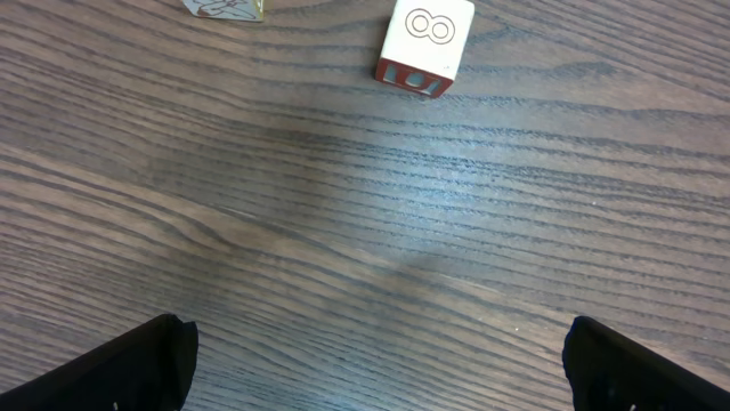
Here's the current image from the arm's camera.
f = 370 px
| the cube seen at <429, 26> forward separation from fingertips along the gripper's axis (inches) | 3 |
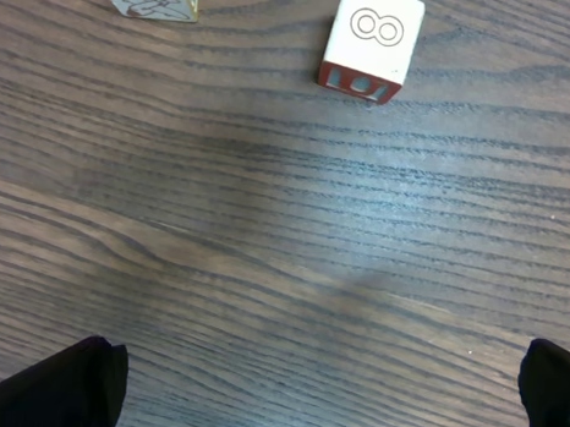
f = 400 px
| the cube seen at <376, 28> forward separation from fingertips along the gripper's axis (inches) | 3 |
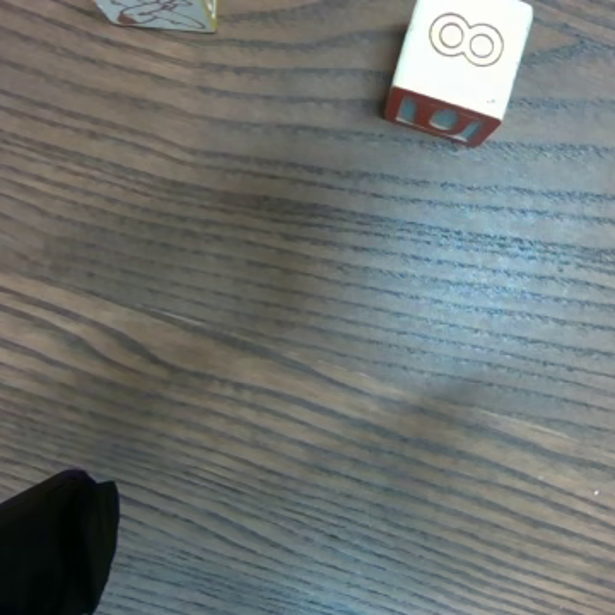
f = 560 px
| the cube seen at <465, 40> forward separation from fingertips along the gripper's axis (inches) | 3 |
